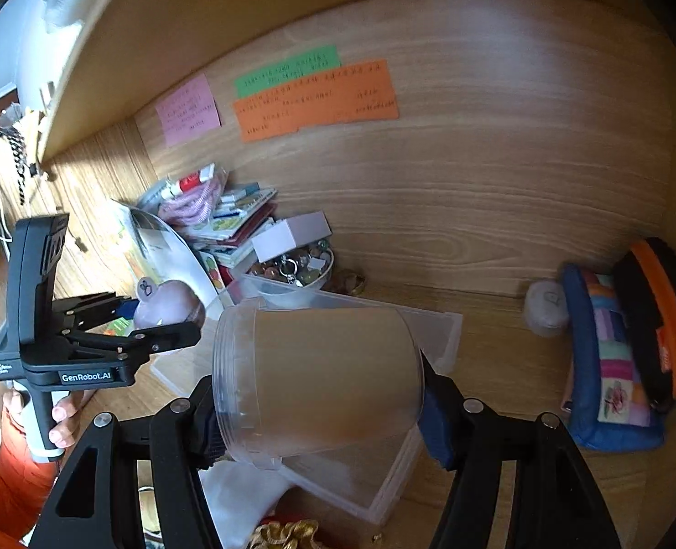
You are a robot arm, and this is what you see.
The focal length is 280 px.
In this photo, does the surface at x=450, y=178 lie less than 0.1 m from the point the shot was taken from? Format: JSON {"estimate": false}
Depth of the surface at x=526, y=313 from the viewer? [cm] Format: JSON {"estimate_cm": 26.5}
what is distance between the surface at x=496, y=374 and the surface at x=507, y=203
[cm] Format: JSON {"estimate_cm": 17.1}
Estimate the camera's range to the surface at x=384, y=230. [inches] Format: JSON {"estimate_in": 13.2}
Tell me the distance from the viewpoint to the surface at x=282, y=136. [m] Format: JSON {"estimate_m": 0.309}
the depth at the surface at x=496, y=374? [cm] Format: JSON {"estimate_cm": 23.3}
